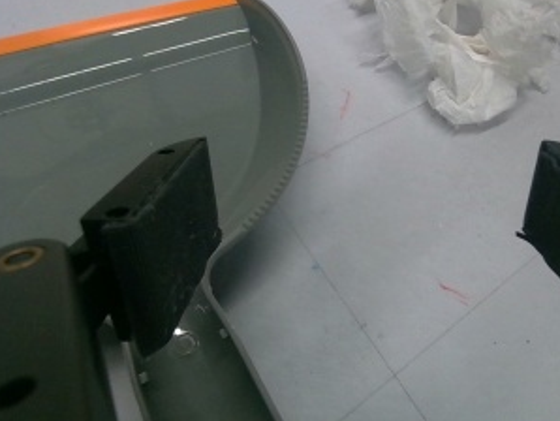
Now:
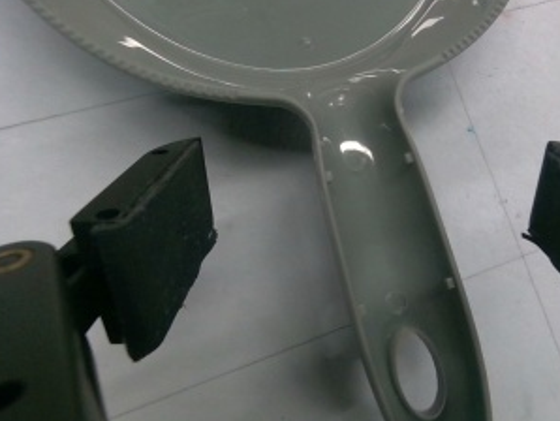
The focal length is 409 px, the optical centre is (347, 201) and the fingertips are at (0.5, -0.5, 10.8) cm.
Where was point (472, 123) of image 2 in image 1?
[316, 260]
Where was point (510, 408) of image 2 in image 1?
out of view
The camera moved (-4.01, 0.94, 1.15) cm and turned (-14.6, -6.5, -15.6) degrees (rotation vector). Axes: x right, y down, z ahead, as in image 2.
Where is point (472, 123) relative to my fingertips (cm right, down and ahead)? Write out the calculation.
Match in image 1: (316, 260)
Lens distortion: small
With the camera's turn undone = (316, 260) rotated by (14.6, 6.5, 15.6) degrees = (362, 152)
Shift in x = 362 - 472 = -110 px
Pixels from centre = 362 - 347 = 15 px
Depth = (focal length · move right - pixels from centre · move ahead) / shift = (409 · (-4.01) - 15 · 1.15) / (-110) = (-1640.09 - 17.25) / (-110) = -1657.34 / (-110) = 15.1 cm
Right of the camera = (x - centre x) · depth / focal length = (472 - 347) · 15.1 / 409 = 4.6 cm
Down from the camera = (y - centre y) · depth / focal length = (123 - 201) · 15.1 / 409 = -2.9 cm
Offset = (right, down, depth) - fingertips = (4.6, -2.9, 15.1) - (0.5, -0.5, 10.8) = (4.1, -2.4, 4.3) cm
Is that point where the fingertips would close? no
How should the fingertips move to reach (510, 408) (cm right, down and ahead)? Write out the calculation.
Match in image 1: out of view, so can't triangulate
Depth ≈ 13.4 cm
Right of the camera = (x - centre x) · depth / focal length = (510 - 347) · 13.4 / 409 = 5.3 cm
Down from the camera = (y - centre y) · depth / focal length = (408 - 201) · 13.4 / 409 = 6.8 cm
Offset = (right, down, depth) - fingertips = (5.3, 6.8, 13.4) - (0.5, -0.5, 10.8) = (4.8, 7.3, 2.6) cm
Is that point where the fingertips would close? no
